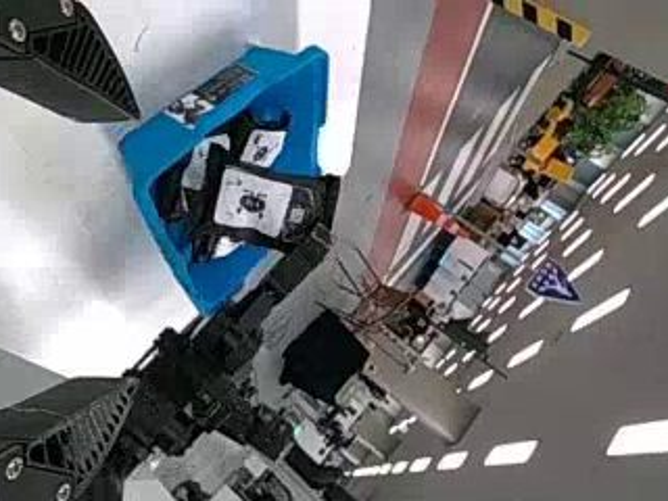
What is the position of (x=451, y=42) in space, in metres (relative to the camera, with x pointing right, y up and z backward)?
(0.818, 1.454, -3.202)

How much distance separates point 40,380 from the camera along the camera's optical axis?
177.1 cm

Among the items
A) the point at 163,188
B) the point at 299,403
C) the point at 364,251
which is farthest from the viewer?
the point at 299,403

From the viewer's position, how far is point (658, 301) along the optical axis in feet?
15.509

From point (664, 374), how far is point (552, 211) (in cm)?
640.5

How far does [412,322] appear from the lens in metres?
8.789

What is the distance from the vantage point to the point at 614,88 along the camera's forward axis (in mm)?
8958

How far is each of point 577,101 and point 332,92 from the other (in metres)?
10.171

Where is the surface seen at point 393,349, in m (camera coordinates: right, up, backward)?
(1.000, -1.696, -7.810)

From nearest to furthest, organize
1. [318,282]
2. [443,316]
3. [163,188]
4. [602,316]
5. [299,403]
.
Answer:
[163,188] < [318,282] < [602,316] < [299,403] < [443,316]

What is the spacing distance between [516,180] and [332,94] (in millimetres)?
9441

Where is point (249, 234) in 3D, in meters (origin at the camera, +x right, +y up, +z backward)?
(-0.089, 0.016, -0.470)

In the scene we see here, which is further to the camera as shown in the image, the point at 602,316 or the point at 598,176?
the point at 598,176

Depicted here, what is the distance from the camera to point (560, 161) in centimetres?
936.3

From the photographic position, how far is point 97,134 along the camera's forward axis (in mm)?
371

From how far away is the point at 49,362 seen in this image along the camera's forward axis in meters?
0.503

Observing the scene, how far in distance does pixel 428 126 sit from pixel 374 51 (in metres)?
1.722

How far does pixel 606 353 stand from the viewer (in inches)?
192.53

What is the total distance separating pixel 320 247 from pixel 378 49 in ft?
7.377

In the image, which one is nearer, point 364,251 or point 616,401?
point 616,401

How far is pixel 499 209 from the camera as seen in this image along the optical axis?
941.7cm

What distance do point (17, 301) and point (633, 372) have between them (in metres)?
4.896

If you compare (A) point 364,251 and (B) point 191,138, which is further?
(A) point 364,251
